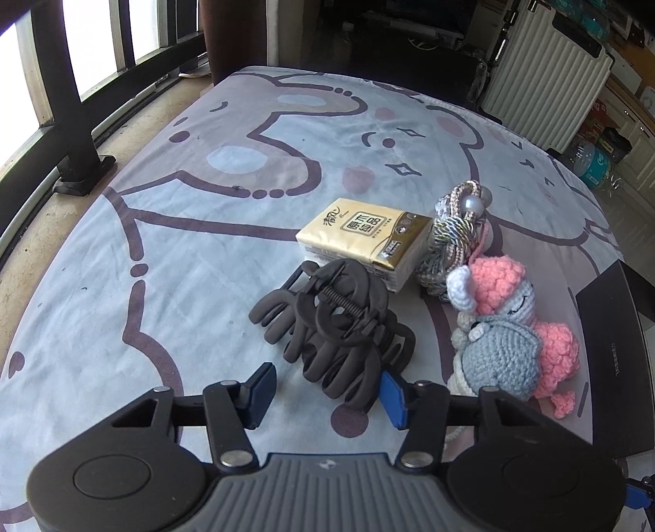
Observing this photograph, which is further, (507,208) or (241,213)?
(507,208)

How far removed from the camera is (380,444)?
0.156m

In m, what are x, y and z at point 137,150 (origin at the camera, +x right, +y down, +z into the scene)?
(-0.281, -0.221, 0.352)

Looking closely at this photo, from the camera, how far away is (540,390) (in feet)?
0.521

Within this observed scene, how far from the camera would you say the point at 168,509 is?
0.135 ft

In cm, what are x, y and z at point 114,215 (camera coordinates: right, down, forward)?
(-19.0, -7.5, 21.8)

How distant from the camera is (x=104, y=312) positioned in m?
0.173

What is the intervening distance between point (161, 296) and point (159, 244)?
0.048m

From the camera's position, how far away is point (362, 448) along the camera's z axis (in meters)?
0.154

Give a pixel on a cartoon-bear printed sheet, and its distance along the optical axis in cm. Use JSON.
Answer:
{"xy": [229, 262], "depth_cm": 20.4}

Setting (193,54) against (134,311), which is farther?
(193,54)

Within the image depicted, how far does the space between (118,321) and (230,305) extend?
0.269 feet

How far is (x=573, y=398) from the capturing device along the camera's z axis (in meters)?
0.165

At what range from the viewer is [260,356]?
0.570 ft

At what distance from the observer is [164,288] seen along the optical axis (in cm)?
18.8

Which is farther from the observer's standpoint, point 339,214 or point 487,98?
point 487,98

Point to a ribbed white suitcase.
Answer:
(544, 77)

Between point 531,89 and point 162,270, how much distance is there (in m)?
1.024

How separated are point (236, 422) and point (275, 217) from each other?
0.181 metres
